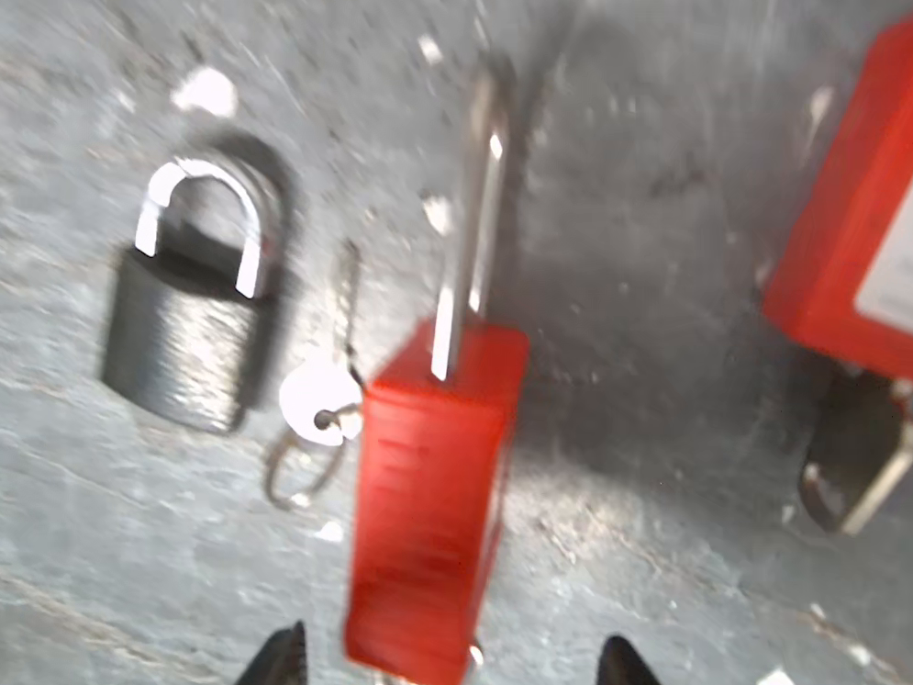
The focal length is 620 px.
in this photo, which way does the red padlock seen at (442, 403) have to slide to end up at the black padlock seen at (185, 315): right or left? left
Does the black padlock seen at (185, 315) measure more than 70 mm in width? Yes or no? No
